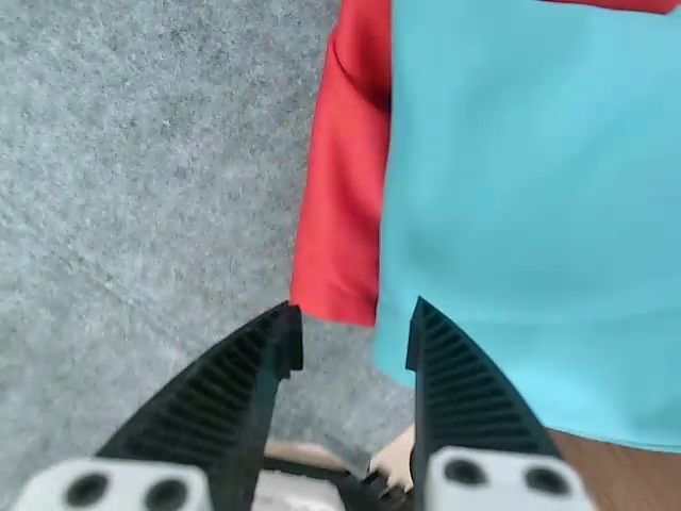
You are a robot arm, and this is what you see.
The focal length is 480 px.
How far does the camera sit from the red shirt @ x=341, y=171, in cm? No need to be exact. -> 18 cm
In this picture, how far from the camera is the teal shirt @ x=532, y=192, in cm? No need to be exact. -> 19 cm
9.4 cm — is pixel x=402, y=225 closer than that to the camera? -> No
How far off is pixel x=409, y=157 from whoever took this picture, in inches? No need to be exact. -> 7 in
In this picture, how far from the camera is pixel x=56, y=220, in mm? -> 228 mm
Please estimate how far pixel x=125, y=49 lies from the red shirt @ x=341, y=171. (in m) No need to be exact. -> 0.11 m
